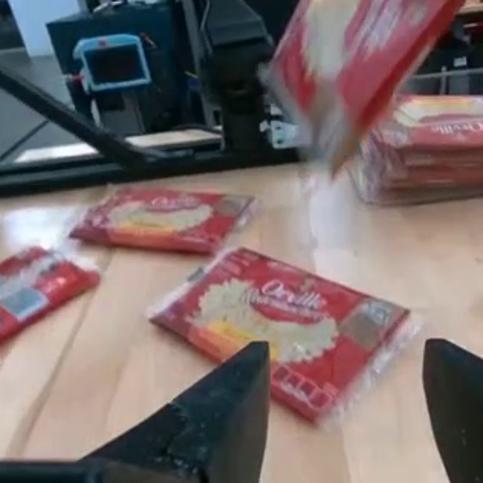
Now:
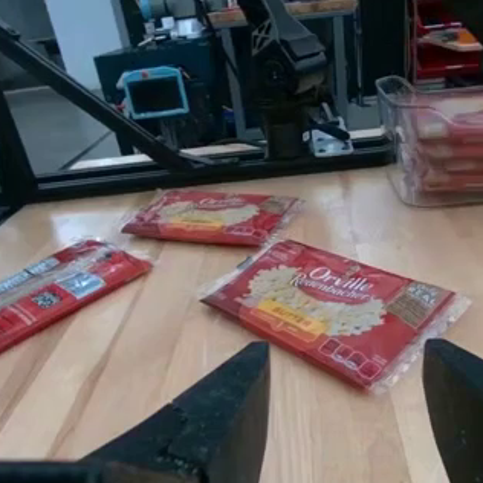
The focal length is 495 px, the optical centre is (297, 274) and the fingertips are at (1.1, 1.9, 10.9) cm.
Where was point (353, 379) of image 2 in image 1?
[301, 411]
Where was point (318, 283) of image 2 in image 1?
[271, 299]
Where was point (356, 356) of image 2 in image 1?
[306, 385]
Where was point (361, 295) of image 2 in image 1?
[314, 314]
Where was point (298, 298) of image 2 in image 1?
[250, 318]
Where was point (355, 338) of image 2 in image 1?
[306, 364]
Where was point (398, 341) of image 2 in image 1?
[350, 367]
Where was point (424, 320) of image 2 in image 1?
[377, 342]
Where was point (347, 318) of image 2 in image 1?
[299, 341]
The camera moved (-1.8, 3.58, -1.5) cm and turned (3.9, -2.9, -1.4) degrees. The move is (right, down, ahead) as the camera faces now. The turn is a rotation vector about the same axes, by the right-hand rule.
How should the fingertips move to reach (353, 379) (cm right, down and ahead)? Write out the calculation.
In image 1: (301, 411)
Lens distortion: small
Corrected for the turn = (301, 411) rotated by (-3.9, 2.9, 1.4) degrees = (323, 449)
Parallax in y = 449 - 379 = 70 px
Pixels from centre = 449 - 274 = 175 px
Depth = (focal length · move down - pixels from centre · move ahead) / parallax = (495 · 3.58 - 175 · (-1.5)) / 70 = (1772.1 - (-262.5)) / 70 = 2034.6 / 70 = 29.1 cm
Right of the camera = (x - centre x) · depth / focal length = (353 - 297) · 29.1 / 495 = 3.3 cm
Down from the camera = (y - centre y) · depth / focal length = (379 - 274) · 29.1 / 495 = 6.2 cm
Offset = (right, down, depth) - fingertips = (3.3, 6.2, 29.1) - (1.1, 1.9, 10.9) = (2.2, 4.3, 18.2) cm
Is that point where the fingertips would close? no
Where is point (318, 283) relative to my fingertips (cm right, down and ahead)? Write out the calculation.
In image 1: (271, 299)
Lens distortion: small
Corrected for the turn = (271, 299) rotated by (-3.9, 2.9, 1.4) degrees = (295, 333)
Parallax in y = 333 - 283 = 50 px
Pixels from centre = 333 - 274 = 59 px
Depth = (focal length · move down - pixels from centre · move ahead) / parallax = (495 · 3.58 - 59 · (-1.5)) / 50 = (1772.1 - (-88.5)) / 50 = 1860.6 / 50 = 37.2 cm
Right of the camera = (x - centre x) · depth / focal length = (318 - 297) · 37.2 / 495 = 1.6 cm
Down from the camera = (y - centre y) · depth / focal length = (283 - 274) · 37.2 / 495 = 0.7 cm
Offset = (right, down, depth) - fingertips = (1.6, 0.7, 37.2) - (1.1, 1.9, 10.9) = (0.5, -1.2, 26.3) cm
Is that point where the fingertips would close? no
